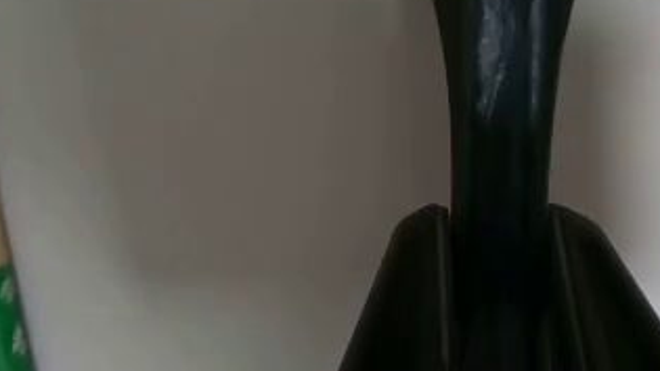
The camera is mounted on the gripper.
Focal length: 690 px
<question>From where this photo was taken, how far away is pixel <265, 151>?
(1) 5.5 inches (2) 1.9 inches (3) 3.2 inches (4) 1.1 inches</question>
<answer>(1) 5.5 inches</answer>
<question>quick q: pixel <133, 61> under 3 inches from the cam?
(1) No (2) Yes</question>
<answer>(1) No</answer>
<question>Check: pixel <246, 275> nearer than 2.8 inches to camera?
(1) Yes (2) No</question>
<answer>(2) No</answer>
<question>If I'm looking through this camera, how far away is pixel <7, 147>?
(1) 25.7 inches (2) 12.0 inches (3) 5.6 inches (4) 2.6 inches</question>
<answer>(3) 5.6 inches</answer>
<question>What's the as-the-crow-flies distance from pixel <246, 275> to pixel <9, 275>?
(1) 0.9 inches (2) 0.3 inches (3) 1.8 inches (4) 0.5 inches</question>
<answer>(3) 1.8 inches</answer>
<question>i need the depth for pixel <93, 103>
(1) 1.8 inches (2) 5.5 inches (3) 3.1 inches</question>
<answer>(2) 5.5 inches</answer>
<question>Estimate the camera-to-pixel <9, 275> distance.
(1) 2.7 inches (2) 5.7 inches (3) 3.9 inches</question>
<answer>(2) 5.7 inches</answer>
